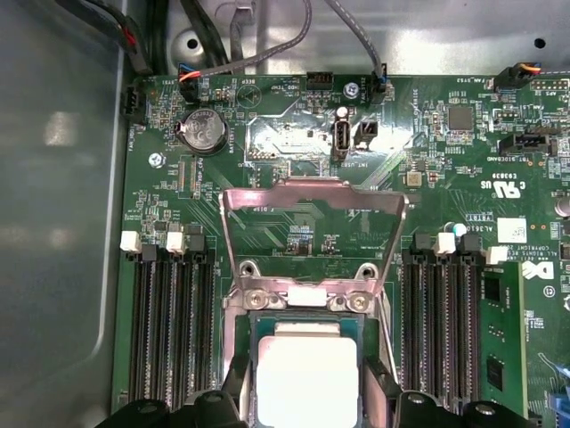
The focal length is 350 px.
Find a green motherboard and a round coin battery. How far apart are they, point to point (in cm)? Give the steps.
Green motherboard: at (427, 197), depth ≈ 16.6 cm
Round coin battery: at (200, 133), depth ≈ 16.6 cm
Gap in the image plane ≈ 11.1 cm
Depth gap = 16.6 − 16.6 = 0.0 cm
Distance = √(gap in the image plane² + depth gap²) = √(11.1² + 0.0²) = 11.1 cm
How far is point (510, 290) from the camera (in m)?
0.133
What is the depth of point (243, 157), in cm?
17.1
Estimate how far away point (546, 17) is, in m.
0.185
